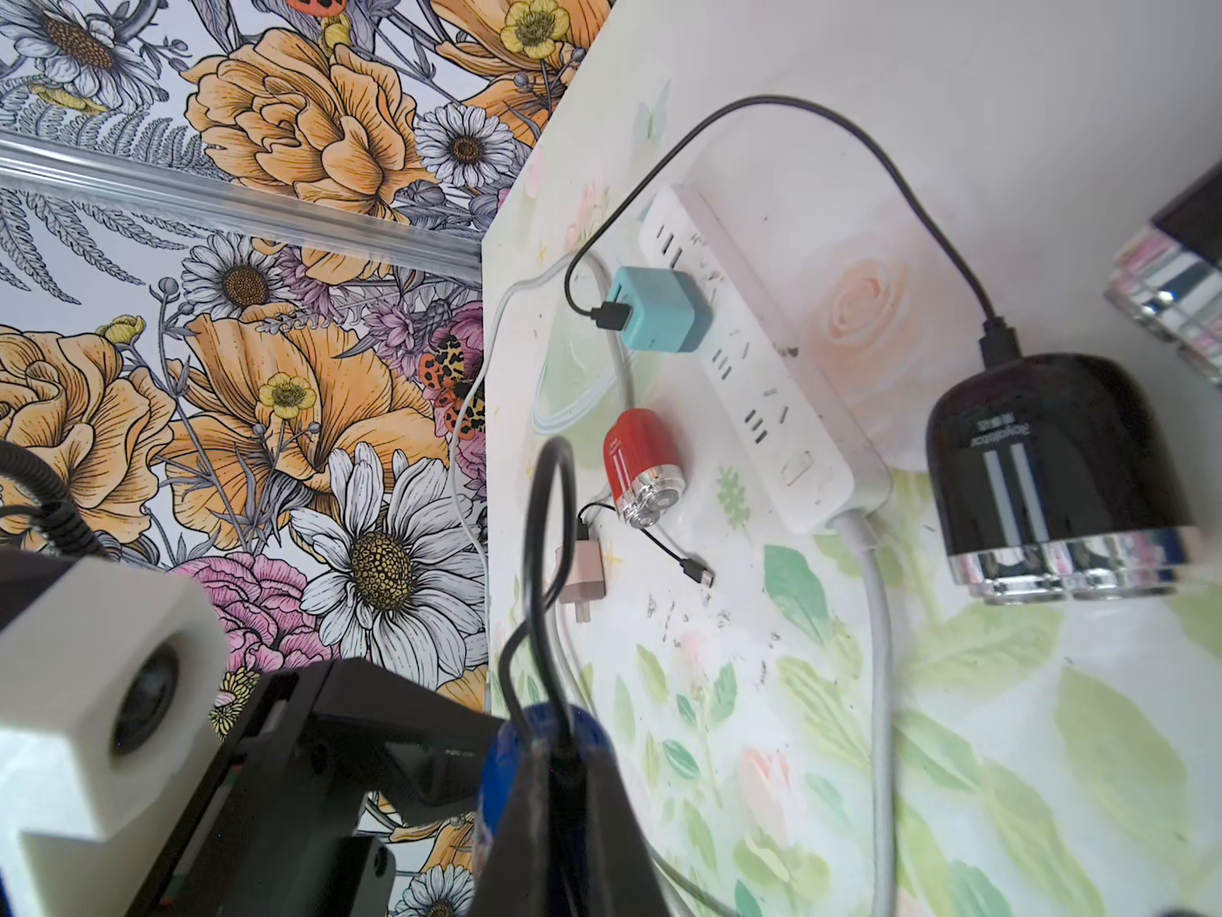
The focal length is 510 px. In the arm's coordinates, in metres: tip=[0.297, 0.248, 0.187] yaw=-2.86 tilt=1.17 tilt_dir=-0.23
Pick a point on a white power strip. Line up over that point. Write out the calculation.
White power strip: pixel (805, 444)
Where the gripper would land: (1040, 647)
Gap right in the picture ≈ -0.072 m
Gap up in the picture ≈ 0.067 m
Picture right, in the arm's axes = (cos(yaw), sin(yaw)) = (cos(-2.86), sin(-2.86)) = (-0.961, -0.278)
Picture up, in the arm's axes = (-sin(yaw), cos(yaw)) = (0.278, -0.961)
Move = gap right * picture right + gap up * picture up = -0.072 * (-0.961, -0.278) + 0.067 * (0.278, -0.961) = (0.088, -0.044) m
Goal = tip + move = (0.297, 0.248) + (0.088, -0.044) = (0.385, 0.204) m
Length of the move = sqrt(0.088^2 + (-0.044)^2) = 0.098 m
Lined up before the move (within 0.02 m)? 0.098 >= 0.02, so no
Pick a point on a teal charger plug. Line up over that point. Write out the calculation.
Teal charger plug: pixel (667, 322)
Where the gripper would land: (1040, 647)
Gap right in the picture ≈ -0.135 m
Gap up in the picture ≈ 0.130 m
Picture right, in the arm's axes = (cos(yaw), sin(yaw)) = (cos(-2.86), sin(-2.86)) = (-0.961, -0.278)
Picture up, in the arm's axes = (-sin(yaw), cos(yaw)) = (0.278, -0.961)
Move = gap right * picture right + gap up * picture up = -0.135 * (-0.961, -0.278) + 0.130 * (0.278, -0.961) = (0.166, -0.087) m
Goal = tip + move = (0.297, 0.248) + (0.166, -0.087) = (0.463, 0.161) m
Length of the move = sqrt(0.166^2 + (-0.087)^2) = 0.187 m
Lined up before the move (within 0.02 m)? 0.187 >= 0.02, so no
